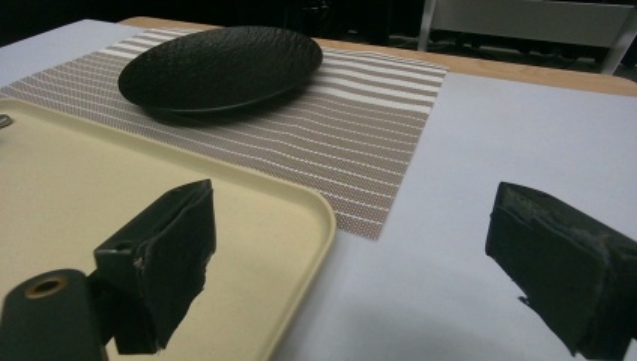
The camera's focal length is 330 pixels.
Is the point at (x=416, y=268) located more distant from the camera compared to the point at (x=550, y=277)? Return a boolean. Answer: true
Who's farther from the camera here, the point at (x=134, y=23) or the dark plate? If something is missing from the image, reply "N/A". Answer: point at (x=134, y=23)
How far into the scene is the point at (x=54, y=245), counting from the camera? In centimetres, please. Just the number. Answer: 19.8
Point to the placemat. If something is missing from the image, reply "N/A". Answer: (x=353, y=142)
